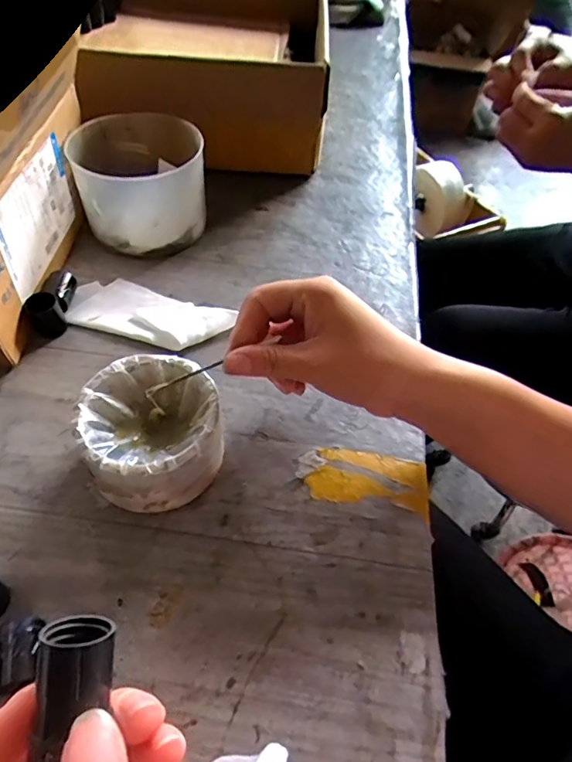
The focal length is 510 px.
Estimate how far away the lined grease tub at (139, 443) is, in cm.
31.6
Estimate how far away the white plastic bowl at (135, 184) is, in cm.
46.6
